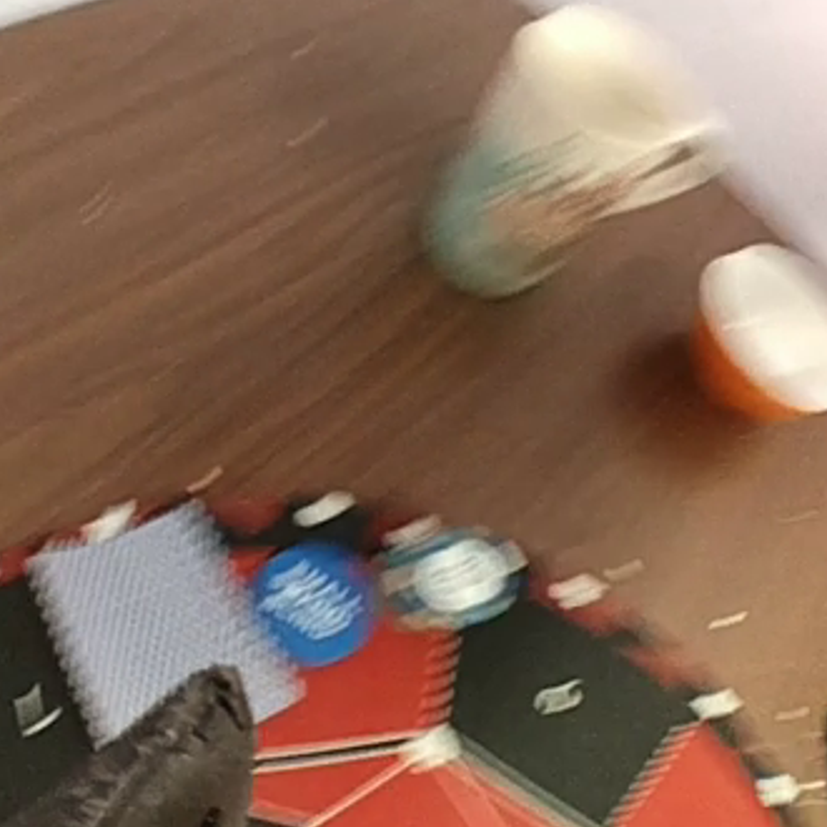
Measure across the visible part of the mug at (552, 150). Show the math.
Real size ≈ 9.1 cm
Edge pixels: (502, 67), (595, 221)
Size in the image = √((595 − 502)² + (221 − 67)²) = 180 px
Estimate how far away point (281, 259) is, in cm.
40.6
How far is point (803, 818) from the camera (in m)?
0.355
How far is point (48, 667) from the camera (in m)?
0.243
